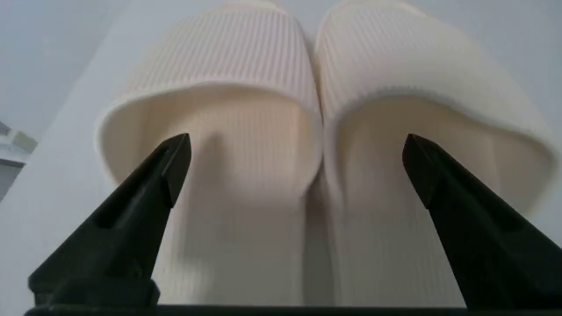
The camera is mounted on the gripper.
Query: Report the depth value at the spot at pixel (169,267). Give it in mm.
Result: 122 millimeters
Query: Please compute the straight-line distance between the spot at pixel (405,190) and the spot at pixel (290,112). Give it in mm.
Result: 66 millimeters
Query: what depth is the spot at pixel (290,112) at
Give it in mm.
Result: 143 millimeters
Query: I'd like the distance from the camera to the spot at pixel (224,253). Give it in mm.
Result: 125 millimeters
